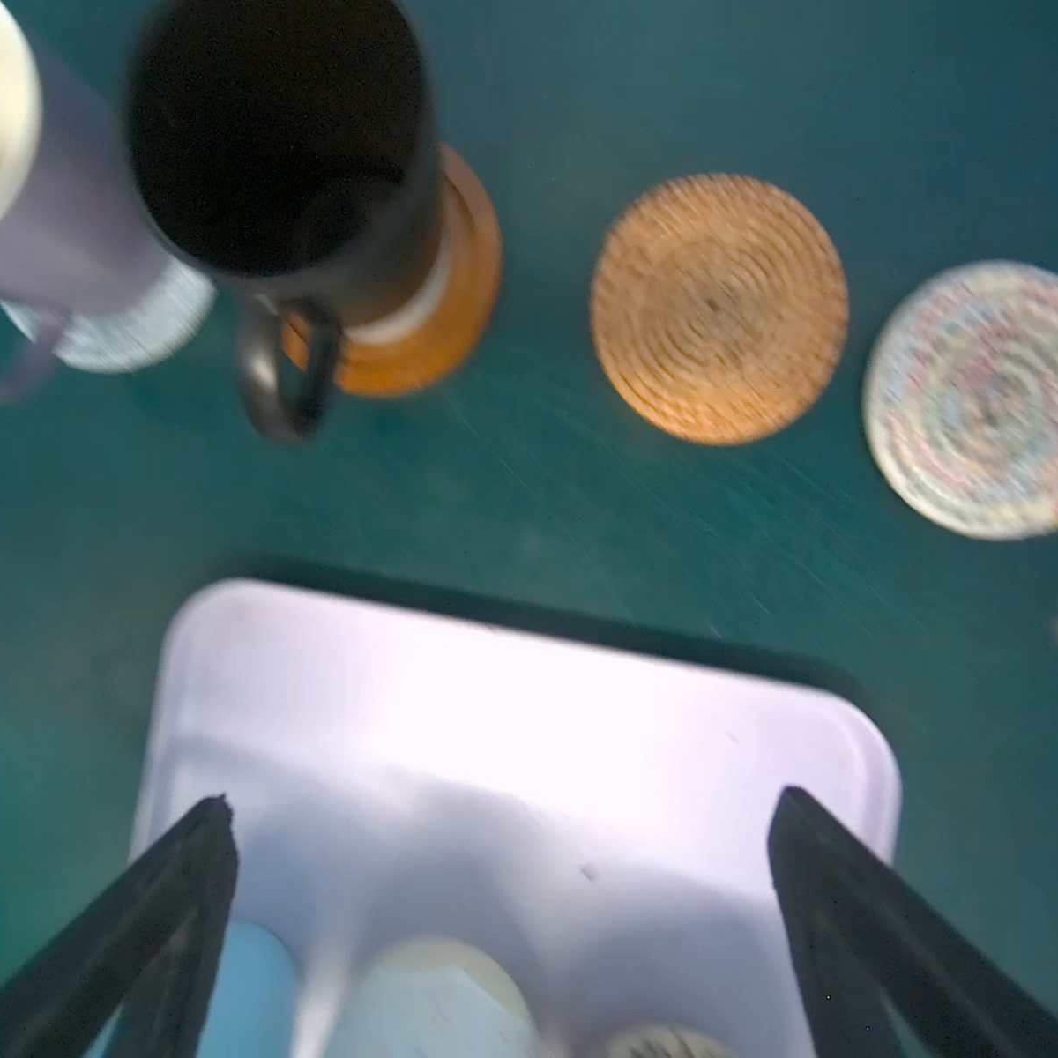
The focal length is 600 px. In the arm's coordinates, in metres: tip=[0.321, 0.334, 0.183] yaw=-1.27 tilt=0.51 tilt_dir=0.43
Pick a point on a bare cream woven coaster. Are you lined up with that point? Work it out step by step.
Bare cream woven coaster: at (717, 288)
Where the gripper would land: (509, 627)
Offset right in the image ~ 0.091 m
Offset up in the image ~ 0.137 m
Image right, in the arm's axes = (cos(yaw), sin(yaw)) = (cos(-1.27), sin(-1.27)) = (0.296, -0.955)
Image up, in the arm's axes = (-sin(yaw), cos(yaw)) = (0.955, 0.296)
Move = offset right * image right + offset up * image up = 0.091 * (0.296, -0.955) + 0.137 * (0.955, 0.296) = (0.158, -0.046) m
New position = tip + move = (0.321, 0.334) + (0.158, -0.046) = (0.479, 0.288) m
Distance to move = sqrt(0.158**2 + (-0.046)**2) = 0.165 m
Lined up (within 0.02 m)? 0.165 >= 0.02, so no
